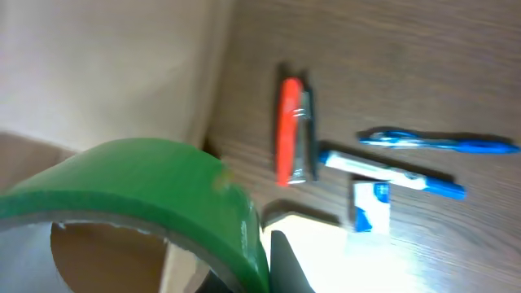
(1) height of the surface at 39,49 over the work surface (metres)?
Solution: 0.097 metres
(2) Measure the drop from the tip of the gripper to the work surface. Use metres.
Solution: 0.183 metres
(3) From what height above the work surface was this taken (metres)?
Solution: 0.271 metres
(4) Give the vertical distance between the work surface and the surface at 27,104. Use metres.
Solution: 0.098 metres
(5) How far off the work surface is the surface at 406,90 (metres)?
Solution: 0.000 metres
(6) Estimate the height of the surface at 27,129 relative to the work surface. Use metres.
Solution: 0.099 metres
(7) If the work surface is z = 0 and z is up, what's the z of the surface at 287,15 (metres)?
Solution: 0.000 metres
